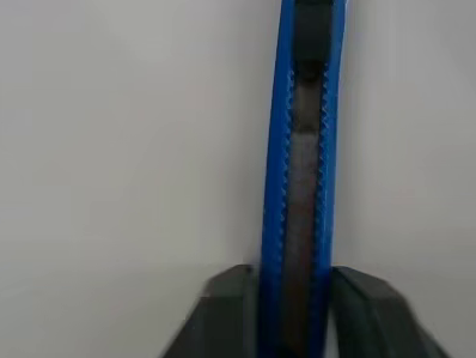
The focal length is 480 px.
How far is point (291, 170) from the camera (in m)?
0.10
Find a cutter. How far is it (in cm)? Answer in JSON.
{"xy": [298, 183], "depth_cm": 9.8}
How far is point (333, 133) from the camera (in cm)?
9.9
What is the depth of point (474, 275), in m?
0.10
